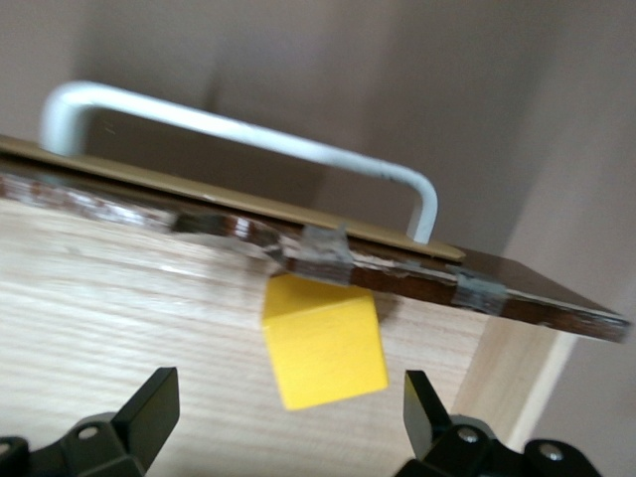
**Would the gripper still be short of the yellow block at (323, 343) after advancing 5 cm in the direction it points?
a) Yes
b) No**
b

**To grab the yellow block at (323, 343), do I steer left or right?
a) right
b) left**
a

